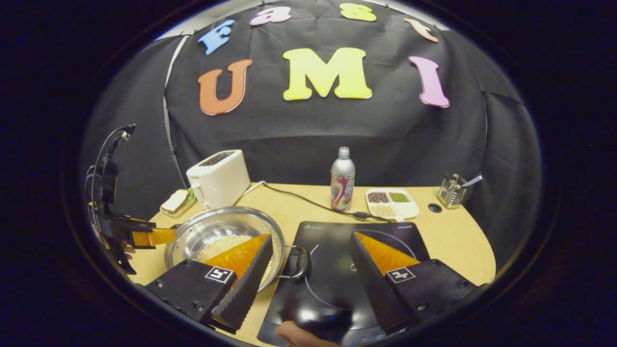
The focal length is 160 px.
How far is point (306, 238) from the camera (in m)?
0.292
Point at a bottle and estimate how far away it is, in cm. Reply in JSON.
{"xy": [342, 179], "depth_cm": 40.0}
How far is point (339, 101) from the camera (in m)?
0.561
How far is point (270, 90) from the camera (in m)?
0.562
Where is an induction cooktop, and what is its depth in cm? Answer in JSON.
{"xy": [337, 270], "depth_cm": 21.6}
